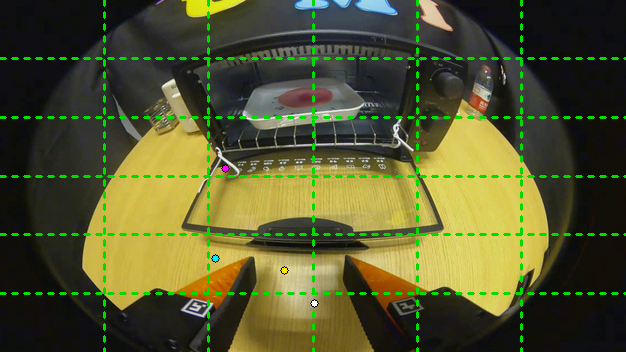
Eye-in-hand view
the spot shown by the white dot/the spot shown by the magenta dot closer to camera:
spot shown by the white dot
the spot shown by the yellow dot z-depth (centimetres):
14
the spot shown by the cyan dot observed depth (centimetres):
15
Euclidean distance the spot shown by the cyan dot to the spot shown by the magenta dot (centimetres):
14
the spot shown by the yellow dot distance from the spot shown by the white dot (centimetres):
5
